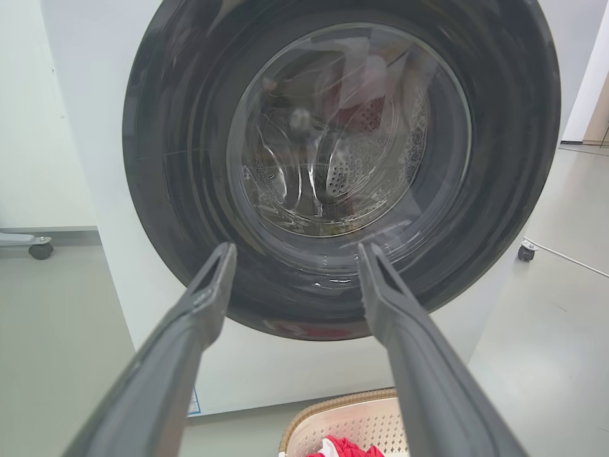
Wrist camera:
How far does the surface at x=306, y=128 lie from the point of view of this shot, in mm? 383 millimeters
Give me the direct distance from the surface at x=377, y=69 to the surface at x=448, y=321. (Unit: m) 0.419 meters
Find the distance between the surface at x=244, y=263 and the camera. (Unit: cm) 38.7 centimeters
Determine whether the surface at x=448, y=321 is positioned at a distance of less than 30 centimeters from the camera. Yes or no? no
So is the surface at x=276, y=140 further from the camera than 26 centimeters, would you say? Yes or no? yes
